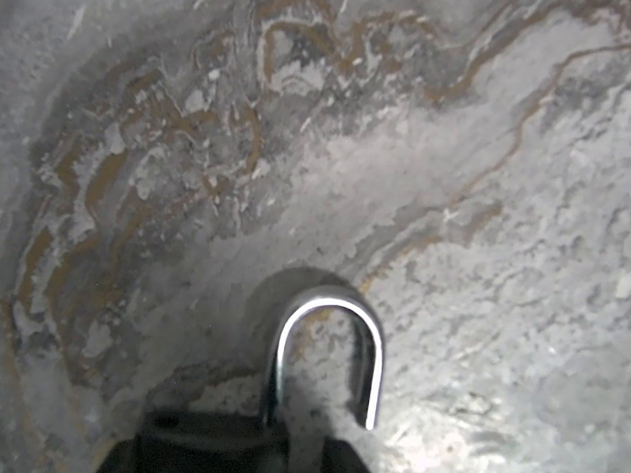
Taking depth into account, the point at (419, 133) and the point at (164, 443) are 3.2 inches apart.
Taking depth into account, the point at (201, 101) and the point at (293, 353) are 2.3 inches apart.
Taking depth into account, the point at (200, 368) and the point at (65, 418) are 1.4 inches apart.
The point at (164, 443) lies at roughly 3.3 inches from the camera.
Relative to the camera, the point at (201, 101) sits at a depth of 3.6 inches.
